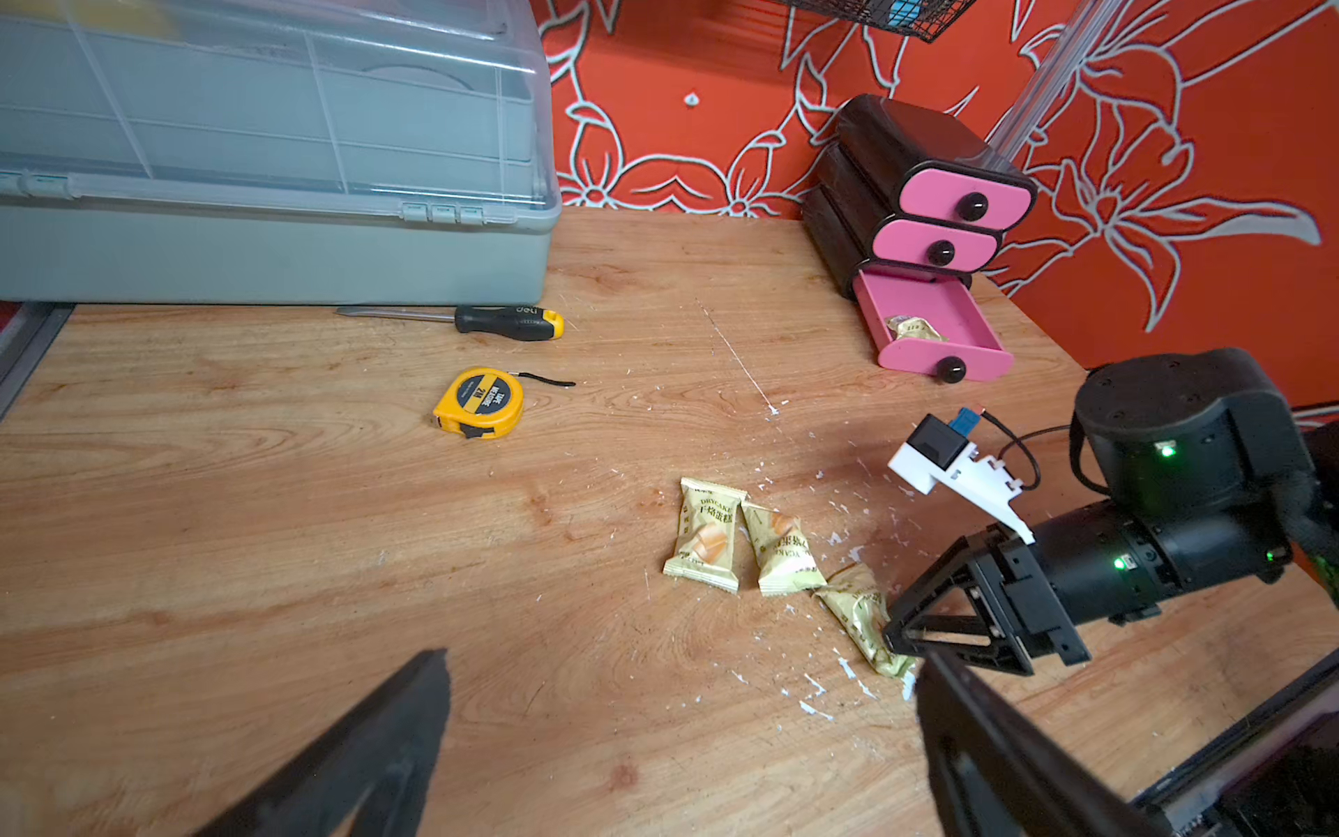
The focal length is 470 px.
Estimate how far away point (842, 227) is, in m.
0.658
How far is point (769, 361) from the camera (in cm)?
52.0
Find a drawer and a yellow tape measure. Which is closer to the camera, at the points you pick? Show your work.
Drawer: at (918, 242), depth ≈ 58.4 cm
Yellow tape measure: at (481, 405), depth ≈ 37.1 cm
Compare the depths: 37.1 < 58.4
Closer to the camera: yellow tape measure
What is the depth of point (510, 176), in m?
0.382
